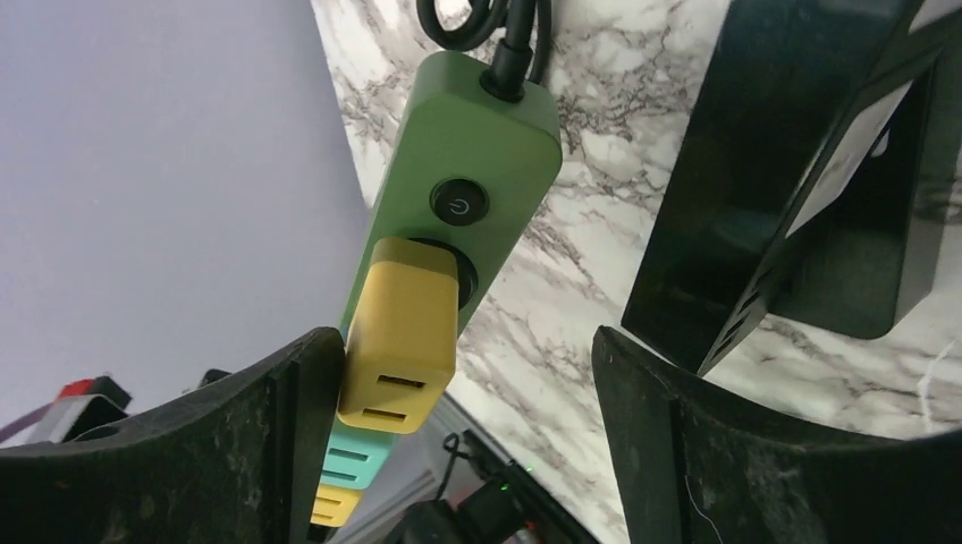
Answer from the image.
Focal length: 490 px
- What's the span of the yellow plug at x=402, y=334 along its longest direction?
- 5.4 cm
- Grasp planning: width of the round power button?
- 1.4 cm
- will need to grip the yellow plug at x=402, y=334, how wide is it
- 2.8 cm
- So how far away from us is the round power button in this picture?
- 12.7 cm
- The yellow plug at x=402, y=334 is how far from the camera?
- 12.2 cm
